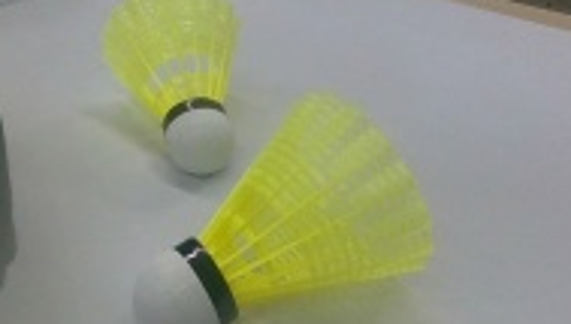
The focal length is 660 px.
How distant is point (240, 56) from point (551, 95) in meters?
0.169

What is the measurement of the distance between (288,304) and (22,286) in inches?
3.25

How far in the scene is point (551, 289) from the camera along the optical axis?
8.79 inches

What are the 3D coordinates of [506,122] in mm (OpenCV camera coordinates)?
(106, -19, 319)

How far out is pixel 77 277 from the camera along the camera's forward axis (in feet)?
0.695

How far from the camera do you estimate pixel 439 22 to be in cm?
43.3

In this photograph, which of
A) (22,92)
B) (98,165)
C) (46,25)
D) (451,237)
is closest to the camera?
(451,237)

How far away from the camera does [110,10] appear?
418 mm

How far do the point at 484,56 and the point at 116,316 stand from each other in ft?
0.901

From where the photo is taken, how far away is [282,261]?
0.624 feet

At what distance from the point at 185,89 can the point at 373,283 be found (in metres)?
0.107

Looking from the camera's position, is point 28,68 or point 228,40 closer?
point 228,40

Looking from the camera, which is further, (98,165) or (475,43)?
(475,43)

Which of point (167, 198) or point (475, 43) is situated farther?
point (475, 43)

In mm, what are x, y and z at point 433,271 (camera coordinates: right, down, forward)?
(49, 36, 227)

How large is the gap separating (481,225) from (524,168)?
0.167 feet

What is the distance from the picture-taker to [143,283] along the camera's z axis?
7.18 inches

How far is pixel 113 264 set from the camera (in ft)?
0.713

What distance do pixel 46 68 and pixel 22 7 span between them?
100mm

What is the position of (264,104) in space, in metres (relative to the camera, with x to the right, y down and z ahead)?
(-0.011, -0.028, 0.320)

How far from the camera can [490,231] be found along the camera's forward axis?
24.7cm

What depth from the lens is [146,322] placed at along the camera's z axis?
0.594 feet

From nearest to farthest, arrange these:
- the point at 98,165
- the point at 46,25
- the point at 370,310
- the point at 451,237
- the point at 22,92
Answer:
the point at 370,310 < the point at 451,237 < the point at 98,165 < the point at 22,92 < the point at 46,25
